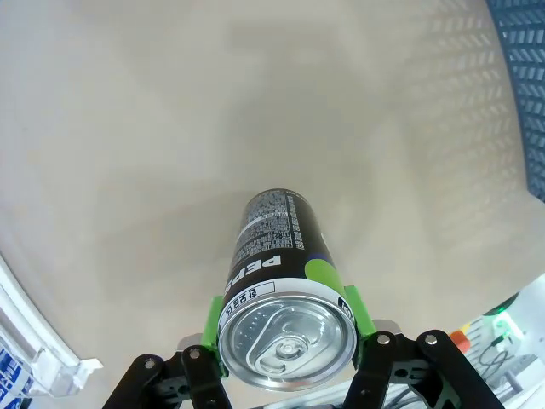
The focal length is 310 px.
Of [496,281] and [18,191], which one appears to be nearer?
[18,191]

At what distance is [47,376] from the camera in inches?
11.04

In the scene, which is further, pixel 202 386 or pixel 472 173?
pixel 472 173

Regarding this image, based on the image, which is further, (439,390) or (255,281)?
(255,281)

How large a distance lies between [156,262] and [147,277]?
20 mm

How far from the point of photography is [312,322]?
0.386 ft

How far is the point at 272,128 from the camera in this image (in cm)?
23.1

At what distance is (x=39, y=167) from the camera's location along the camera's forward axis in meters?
0.223

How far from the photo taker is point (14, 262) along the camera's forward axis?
0.260 meters

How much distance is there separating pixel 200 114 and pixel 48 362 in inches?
14.57

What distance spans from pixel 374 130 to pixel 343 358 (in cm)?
18.3

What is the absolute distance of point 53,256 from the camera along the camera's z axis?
26.0 centimetres

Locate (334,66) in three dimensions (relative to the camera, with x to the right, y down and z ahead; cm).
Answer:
(4.3, -11.8, 21.4)

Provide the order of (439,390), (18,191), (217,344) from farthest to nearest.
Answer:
(18,191) → (217,344) → (439,390)

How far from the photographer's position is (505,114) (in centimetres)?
23.4

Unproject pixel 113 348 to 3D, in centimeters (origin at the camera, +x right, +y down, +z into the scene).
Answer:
(-20.0, 15.6, 31.6)

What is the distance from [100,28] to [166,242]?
196mm

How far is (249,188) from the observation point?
0.818 feet

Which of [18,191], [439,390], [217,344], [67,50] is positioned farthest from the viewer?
[18,191]

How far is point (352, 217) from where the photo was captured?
26.7cm

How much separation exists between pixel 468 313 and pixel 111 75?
469 millimetres

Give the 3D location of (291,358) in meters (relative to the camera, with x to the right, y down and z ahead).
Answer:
(0.006, 0.059, 0.122)

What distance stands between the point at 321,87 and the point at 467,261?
0.247m
